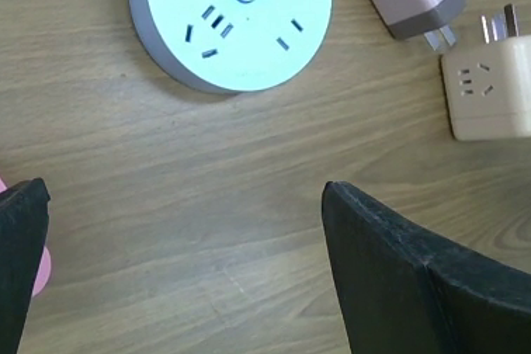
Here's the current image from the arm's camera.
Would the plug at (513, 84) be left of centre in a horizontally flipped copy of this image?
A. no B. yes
B. yes
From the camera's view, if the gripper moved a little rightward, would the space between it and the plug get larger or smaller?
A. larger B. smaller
B. smaller
